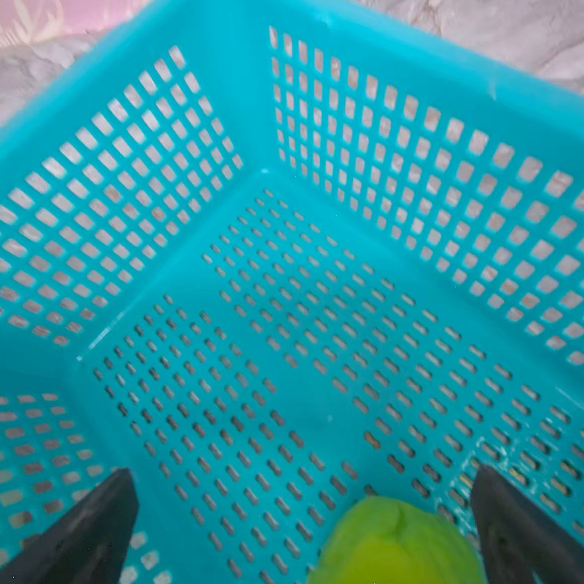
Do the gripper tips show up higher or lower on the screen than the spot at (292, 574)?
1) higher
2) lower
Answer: 1
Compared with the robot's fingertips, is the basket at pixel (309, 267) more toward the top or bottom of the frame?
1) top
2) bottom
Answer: 1
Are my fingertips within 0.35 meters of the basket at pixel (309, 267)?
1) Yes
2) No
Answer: 1
